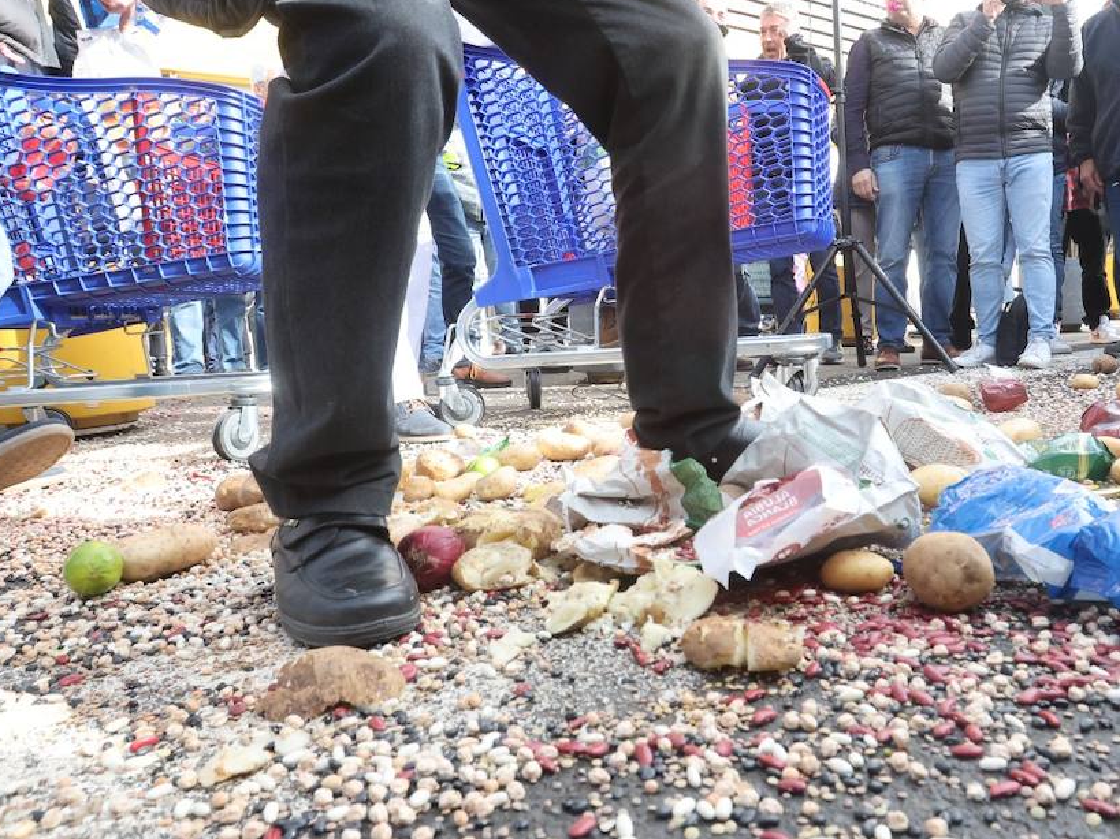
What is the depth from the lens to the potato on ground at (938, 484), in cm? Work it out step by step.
Opposite edges: (912, 474), (966, 474)
Physical size across the line of sight ≈ 9.0 cm
Apparent size = 966 - 912 = 54 px
Focal length ≈ 930 px
Depth = focal length × physical size / apparent size = 930 × 9.0 / 54 = 155.0 cm
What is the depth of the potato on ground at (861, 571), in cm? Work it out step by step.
Opposite edges: (819, 575), (895, 568)
Physical size across the line of sight ≈ 9.9 cm
Apparent size = √((895 - 819)² + (575 - 568)²) = 76 px
Depth = focal length × physical size / apparent size = 930 × 9.9 / 76 = 121.1 cm
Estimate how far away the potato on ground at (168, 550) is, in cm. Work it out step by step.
Opposite edges: (123, 561), (217, 537)
Physical size across the line of sight ≈ 15.6 cm
Apparent size = √((217 - 123)² + (561 - 537)²) = 97 px
Depth = focal length × physical size / apparent size = 930 × 15.6 / 97 = 149.6 cm
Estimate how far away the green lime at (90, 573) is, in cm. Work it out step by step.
Opposite edges: (62, 569), (124, 569)
Physical size across the line of sight ≈ 9.2 cm
Apparent size = 124 - 62 = 62 px
Depth = focal length × physical size / apparent size = 930 × 9.2 / 62 = 138.0 cm
